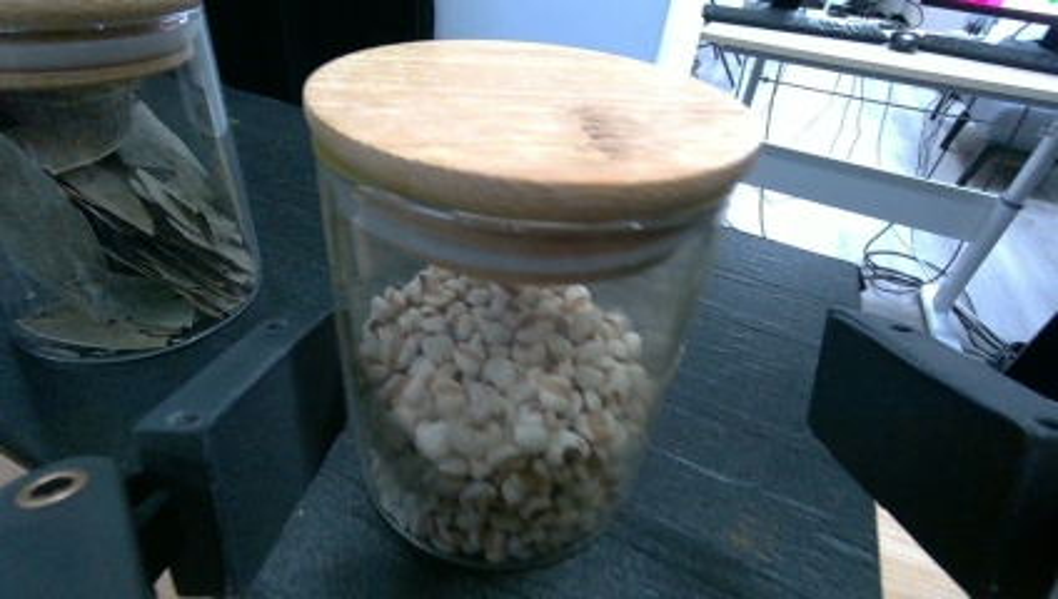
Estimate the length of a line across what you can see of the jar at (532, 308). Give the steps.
Physical size ~ 9.8 cm
Edges: (532, 46), (532, 562)
Size in the image = 562 - 46 = 516 px
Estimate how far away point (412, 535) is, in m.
0.106
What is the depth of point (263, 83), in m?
1.397
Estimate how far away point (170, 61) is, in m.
0.120
